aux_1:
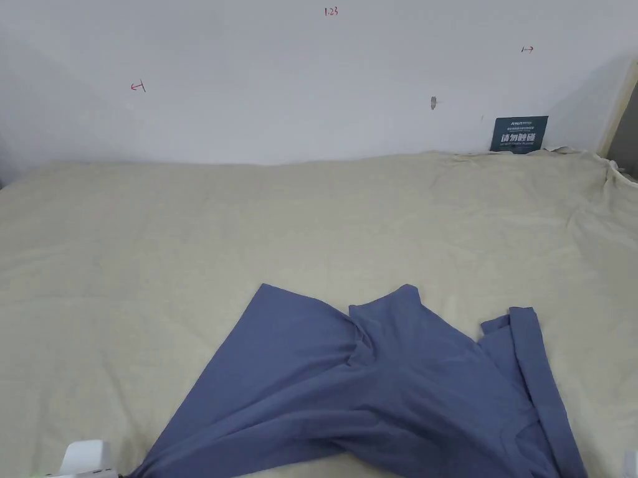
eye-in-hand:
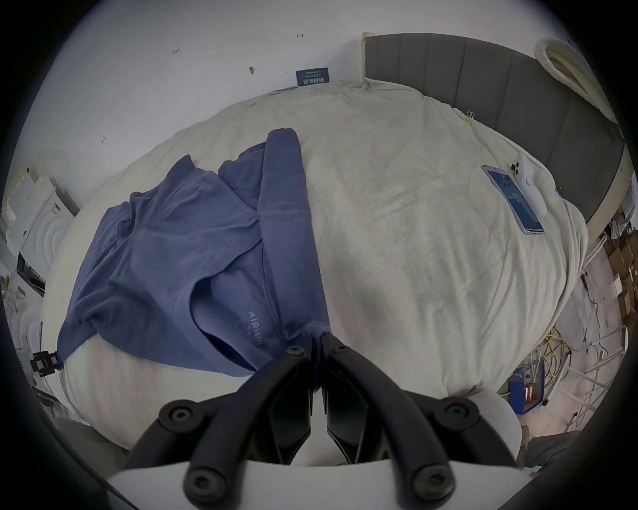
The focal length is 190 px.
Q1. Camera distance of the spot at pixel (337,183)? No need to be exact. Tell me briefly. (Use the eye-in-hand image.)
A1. Close to 9 inches.

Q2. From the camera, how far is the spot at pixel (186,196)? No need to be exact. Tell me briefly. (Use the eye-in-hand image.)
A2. Maybe 9 inches.

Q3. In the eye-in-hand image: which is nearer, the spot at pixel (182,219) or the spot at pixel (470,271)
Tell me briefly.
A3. The closer one is the spot at pixel (470,271).

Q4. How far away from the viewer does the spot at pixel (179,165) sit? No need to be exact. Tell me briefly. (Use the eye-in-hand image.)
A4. The spot at pixel (179,165) sits about 11 inches away.

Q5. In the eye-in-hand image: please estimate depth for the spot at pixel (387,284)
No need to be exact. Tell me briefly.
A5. Approximately 6 inches.

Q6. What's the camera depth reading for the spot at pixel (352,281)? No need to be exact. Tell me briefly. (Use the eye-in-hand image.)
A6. The depth is 6 inches.

